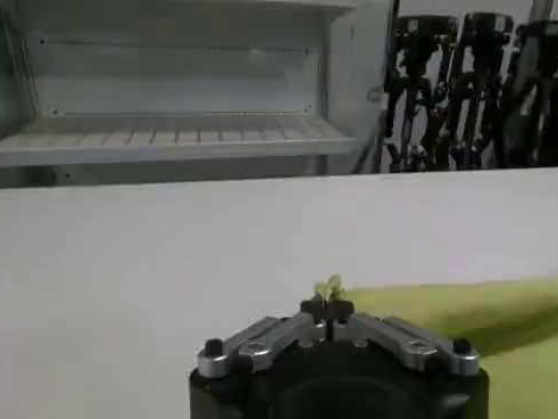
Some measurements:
(1) Which would the camera see as farther away: the point at [501, 85] or the point at [521, 344]?
Solution: point at [501, 85]
(2) What depth does the camera see the point at [267, 128] at in cm? Digits only.
Solution: 114.9
(3) What's the distance from my viewpoint to the point at [121, 298] in cm? Digits only.
Solution: 29.7
(4) Let me know the depth of the point at [489, 63]. (in cm) Digits only.
Solution: 118.9
(5) Estimate the extra distance from the camera to the point at [144, 191] compared with the point at [138, 259]. (in cm) Digits only.
Solution: 13.9
(6) If I drew a straight line from the point at [144, 191] to the point at [521, 344], how long would it be in cm? Digits only.
Solution: 43.1
(7) How far is the point at [138, 259] away from the point at [501, 85] in cm? Digits only.
Solution: 145.5
